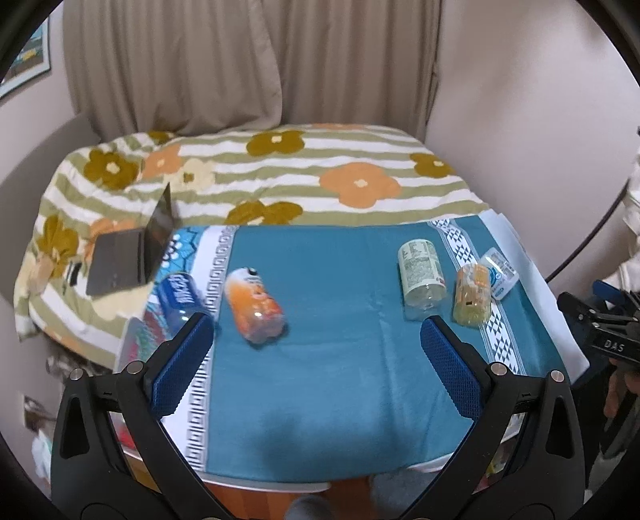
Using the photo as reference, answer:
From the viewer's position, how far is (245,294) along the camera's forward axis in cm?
28.3

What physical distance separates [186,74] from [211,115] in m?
0.30

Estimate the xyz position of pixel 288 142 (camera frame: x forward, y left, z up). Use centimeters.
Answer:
(101.7, 12.7, 45.3)

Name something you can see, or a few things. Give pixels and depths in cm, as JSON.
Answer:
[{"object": "teal cloth", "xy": [340, 380], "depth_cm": 26.7}]

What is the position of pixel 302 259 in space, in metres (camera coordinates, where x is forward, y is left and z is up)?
(0.394, 0.024, -0.022)

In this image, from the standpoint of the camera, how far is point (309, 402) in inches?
9.73

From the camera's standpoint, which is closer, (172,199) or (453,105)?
(172,199)

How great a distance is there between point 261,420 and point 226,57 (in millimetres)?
1387

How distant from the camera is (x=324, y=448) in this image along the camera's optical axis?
20.8 cm

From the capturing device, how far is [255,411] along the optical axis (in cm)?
23.5

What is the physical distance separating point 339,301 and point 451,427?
0.796 ft

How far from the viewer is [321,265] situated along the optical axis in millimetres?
388

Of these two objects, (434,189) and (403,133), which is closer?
(434,189)

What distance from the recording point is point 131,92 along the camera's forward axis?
884 mm

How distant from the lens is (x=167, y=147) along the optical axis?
1035 millimetres

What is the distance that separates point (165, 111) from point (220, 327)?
1.41 m

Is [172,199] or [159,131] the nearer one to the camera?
[172,199]

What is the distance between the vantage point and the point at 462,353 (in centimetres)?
7.5
